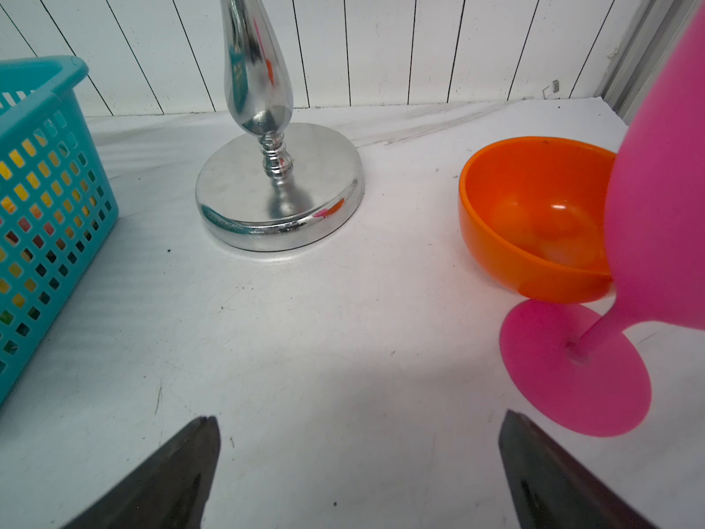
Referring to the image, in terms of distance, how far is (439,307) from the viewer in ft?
0.640

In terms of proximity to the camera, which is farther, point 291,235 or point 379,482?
point 291,235

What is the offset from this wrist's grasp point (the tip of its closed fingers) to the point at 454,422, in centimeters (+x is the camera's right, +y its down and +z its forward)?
(5.1, 2.6, 5.8)

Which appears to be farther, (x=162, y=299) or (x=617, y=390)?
(x=162, y=299)

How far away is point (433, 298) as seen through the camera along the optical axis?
0.200 metres

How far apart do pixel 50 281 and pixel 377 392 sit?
8.95 inches

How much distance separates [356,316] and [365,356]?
0.087ft

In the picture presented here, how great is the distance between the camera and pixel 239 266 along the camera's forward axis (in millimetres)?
228

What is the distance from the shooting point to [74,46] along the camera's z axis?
36.5cm

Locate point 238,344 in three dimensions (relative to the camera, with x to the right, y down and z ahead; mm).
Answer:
(-72, 47, 188)

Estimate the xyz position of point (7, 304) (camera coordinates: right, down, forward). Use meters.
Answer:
(-0.194, 0.021, 0.169)

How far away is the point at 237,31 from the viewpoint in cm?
17.5

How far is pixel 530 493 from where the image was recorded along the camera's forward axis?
8.0 cm

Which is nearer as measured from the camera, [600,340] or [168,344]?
[600,340]

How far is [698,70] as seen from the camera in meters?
0.066

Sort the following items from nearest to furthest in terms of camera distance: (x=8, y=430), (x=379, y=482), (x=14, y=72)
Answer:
(x=379, y=482)
(x=8, y=430)
(x=14, y=72)

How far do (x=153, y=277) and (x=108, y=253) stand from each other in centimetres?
5.6

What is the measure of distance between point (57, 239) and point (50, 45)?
0.333m

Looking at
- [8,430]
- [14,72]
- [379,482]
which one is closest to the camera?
[379,482]

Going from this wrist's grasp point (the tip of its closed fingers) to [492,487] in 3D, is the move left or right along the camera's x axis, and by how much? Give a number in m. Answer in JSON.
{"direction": "right", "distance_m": 0.063}

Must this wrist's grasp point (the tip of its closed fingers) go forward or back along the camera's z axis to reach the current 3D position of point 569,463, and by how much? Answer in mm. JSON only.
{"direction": "back", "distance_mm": 26}

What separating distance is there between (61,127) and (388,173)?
24.4 cm

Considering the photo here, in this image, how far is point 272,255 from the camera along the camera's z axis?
0.232 meters

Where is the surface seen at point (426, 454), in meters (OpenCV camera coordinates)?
(0.036, 0.087, 0.145)

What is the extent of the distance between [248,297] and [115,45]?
37.5 centimetres

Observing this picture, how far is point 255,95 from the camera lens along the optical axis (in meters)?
0.197

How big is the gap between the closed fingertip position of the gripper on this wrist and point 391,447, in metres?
0.066
